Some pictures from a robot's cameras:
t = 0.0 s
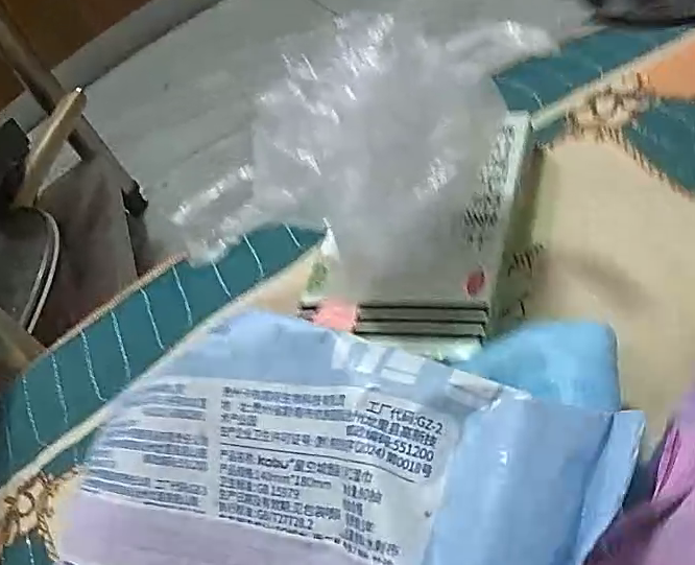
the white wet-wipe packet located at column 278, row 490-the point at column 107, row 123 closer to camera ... the white wet-wipe packet located at column 278, row 490
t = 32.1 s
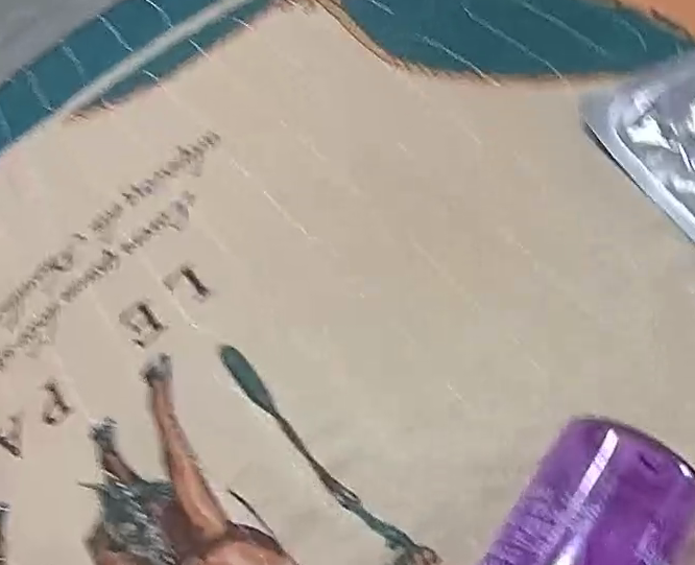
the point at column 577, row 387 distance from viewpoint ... 0.136 m
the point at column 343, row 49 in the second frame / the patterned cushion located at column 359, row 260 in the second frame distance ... 0.088 m
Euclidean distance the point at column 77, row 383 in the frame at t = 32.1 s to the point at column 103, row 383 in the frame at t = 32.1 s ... 0.009 m
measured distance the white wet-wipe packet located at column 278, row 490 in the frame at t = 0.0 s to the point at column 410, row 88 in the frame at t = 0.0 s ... 0.125 m
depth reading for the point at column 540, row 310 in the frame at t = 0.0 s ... 0.216 m
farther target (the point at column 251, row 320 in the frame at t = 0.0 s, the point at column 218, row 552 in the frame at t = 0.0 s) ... the point at column 251, row 320 in the frame at t = 0.0 s
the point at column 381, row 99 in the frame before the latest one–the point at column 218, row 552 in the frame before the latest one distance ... 0.135 m
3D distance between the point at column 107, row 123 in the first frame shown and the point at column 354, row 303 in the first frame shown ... 1.156 m
